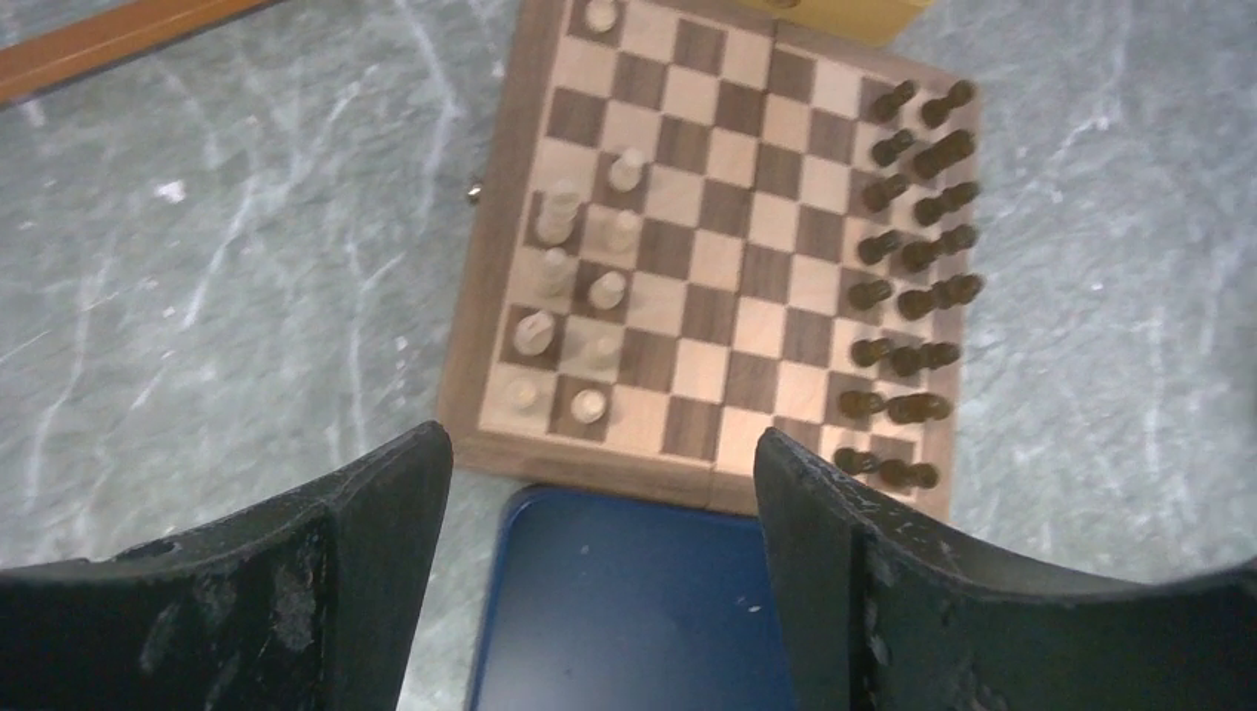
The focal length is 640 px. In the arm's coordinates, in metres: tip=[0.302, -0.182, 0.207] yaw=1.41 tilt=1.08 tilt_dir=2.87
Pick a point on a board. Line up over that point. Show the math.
Board: pixel (713, 88)
Going straight down, the gripper lands at: (540, 454)
Offset right in the image ≈ 0.090 m
Offset up in the image ≈ 0.207 m
Image right, in the arm's axes = (cos(yaw), sin(yaw)) = (cos(1.41), sin(1.41)) = (0.160, 0.987)
Image up, in the arm's axes = (-sin(yaw), cos(yaw)) = (-0.987, 0.160)
Move = offset right × image right + offset up × image up = 0.090 × (0.160, 0.987) + 0.207 × (-0.987, 0.160) = (-0.190, 0.122) m
Goal = tip + move = (0.302, -0.182) + (-0.190, 0.122) = (0.112, -0.060) m
Distance to move = √((-0.190)² + 0.122²) = 0.226 m
Already lined up (within 0.02 m)? 0.226 ≥ 0.02, so no
